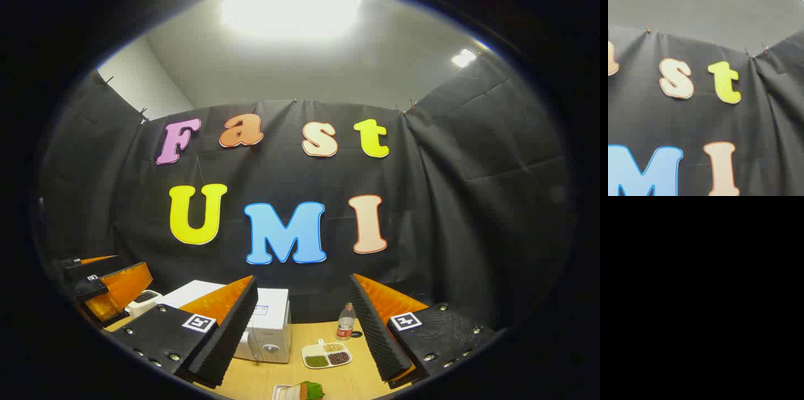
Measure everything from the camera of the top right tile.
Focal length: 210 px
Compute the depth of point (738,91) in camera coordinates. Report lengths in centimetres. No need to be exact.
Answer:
123cm
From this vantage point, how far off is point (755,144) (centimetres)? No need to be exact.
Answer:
108cm
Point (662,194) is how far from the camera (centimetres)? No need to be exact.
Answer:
70cm
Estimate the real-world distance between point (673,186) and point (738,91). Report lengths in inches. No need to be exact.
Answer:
28in
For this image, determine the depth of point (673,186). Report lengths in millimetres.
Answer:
747mm
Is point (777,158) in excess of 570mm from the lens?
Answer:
Yes
